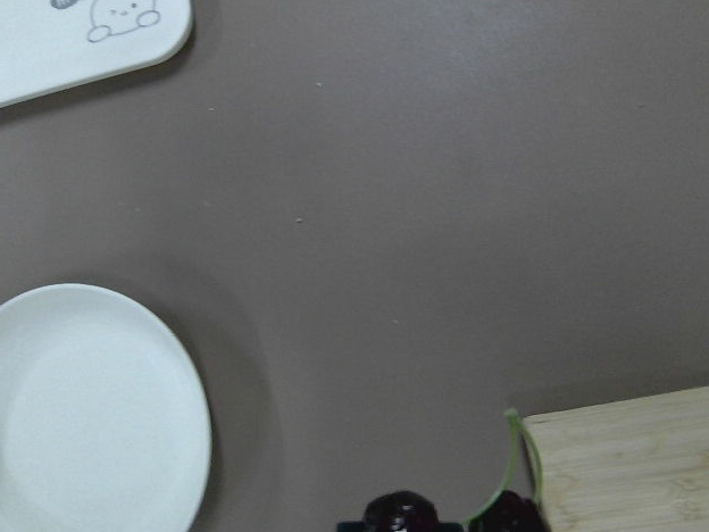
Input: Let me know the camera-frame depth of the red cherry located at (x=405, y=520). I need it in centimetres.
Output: 13 centimeters
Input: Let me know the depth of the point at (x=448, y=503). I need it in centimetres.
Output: 31 centimeters
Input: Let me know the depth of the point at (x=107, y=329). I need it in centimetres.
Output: 36 centimeters
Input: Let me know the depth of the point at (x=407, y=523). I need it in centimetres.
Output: 13 centimeters
